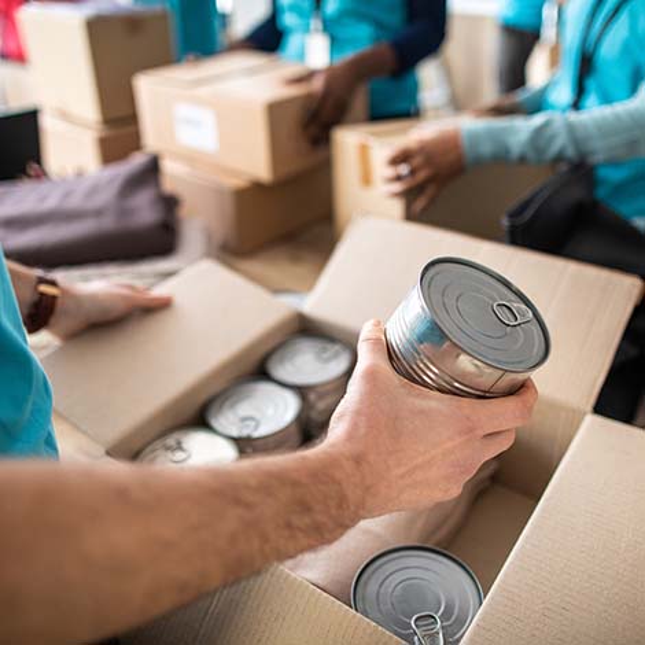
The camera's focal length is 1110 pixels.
- straight-line distance point column 623, row 21 to the canned food located at column 467, row 332 (centimetres): 48.1
- the cardboard box flap located at column 540, row 276 range from camera (centimetres): 87.0
- deeper object, point column 63, row 389 vs the metal can lid located at column 485, row 314: point column 63, row 389
- the cardboard box flap located at column 540, row 276 distance from the metal can lid located at column 485, row 314 (centimetres): 21.1
- depth to the canned food located at column 467, row 332 (centimetres): 65.5
- measured depth of point column 623, row 21 (centimetres): 100.1
